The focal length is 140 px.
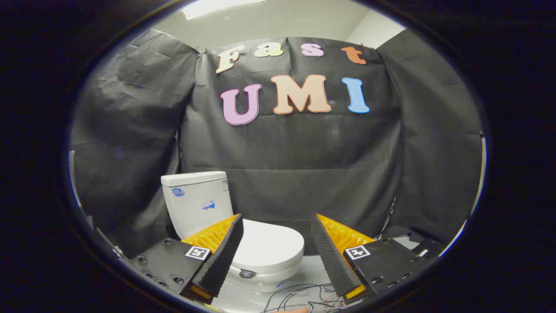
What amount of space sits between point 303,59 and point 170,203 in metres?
1.21

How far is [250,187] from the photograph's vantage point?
33.75 inches

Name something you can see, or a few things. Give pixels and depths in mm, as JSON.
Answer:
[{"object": "black cloth wall", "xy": [304, 148], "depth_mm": 802}]

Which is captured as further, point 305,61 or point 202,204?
point 305,61

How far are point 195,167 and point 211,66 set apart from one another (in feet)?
3.14

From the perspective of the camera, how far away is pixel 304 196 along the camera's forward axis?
0.82 metres

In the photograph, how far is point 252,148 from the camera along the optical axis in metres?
0.85

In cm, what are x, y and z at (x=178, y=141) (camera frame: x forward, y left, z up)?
(88.0, 79.3, 18.7)

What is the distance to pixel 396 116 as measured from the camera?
27.78 inches

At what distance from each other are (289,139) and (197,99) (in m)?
0.80

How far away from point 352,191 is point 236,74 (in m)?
1.20

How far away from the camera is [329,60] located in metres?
0.72

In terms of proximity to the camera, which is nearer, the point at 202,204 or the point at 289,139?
the point at 202,204

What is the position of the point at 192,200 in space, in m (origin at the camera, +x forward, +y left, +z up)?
(0.481, 0.363, -0.180)

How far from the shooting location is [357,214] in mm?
777

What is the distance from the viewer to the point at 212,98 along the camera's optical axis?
33.25 inches

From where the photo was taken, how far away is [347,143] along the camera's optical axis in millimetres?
770
